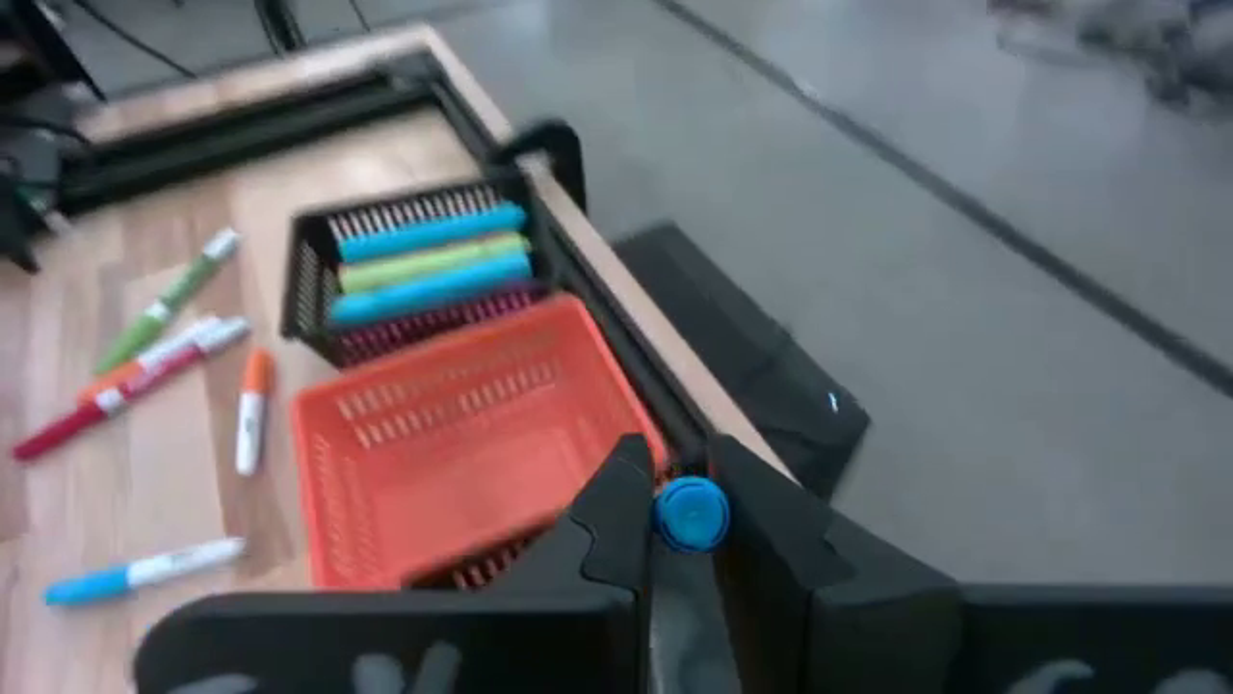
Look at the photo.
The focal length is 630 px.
Q: Which of the blue-capped marker at x=690, y=502 or the green marker at x=143, y=330 could be slid right, as the camera sees it, without getting any closer to the other? Format: JSON
A: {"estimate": "the blue-capped marker"}
Q: Would a person facing the camera need to reach to their right to get the green marker at x=143, y=330? Format: JSON
A: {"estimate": "yes"}
Q: Does the blue marker at x=413, y=238 miss out on being the more distant of it and the blue-capped marker at x=690, y=502 from the lens? Format: JSON
A: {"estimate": "no"}
Q: Which of the blue-capped marker at x=690, y=502 or the blue marker at x=413, y=238 could a straight wire from the camera reach using the shorter length? Format: JSON
A: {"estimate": "the blue-capped marker"}
